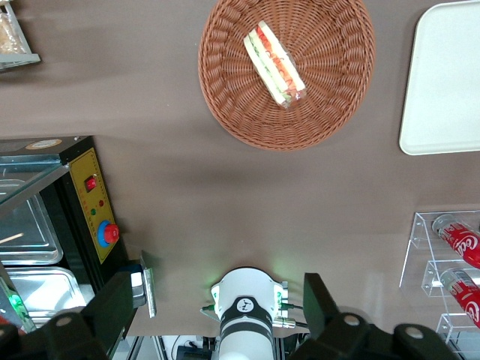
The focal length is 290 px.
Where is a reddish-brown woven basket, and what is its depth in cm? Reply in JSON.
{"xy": [327, 34], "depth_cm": 50.1}
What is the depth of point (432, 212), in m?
0.661
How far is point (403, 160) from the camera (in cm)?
60.9
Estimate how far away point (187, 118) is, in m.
0.587
